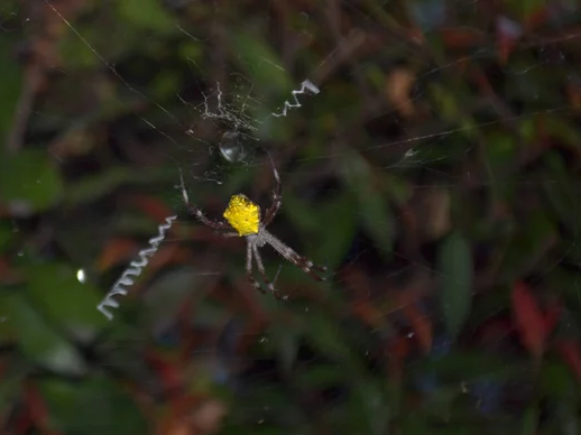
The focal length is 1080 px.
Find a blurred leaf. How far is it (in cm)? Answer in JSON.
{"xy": [455, 281], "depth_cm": 50.0}
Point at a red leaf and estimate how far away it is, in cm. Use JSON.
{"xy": [529, 320], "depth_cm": 50.3}
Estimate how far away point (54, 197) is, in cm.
46.6
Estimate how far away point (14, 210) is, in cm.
46.5
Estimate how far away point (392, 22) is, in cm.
48.5
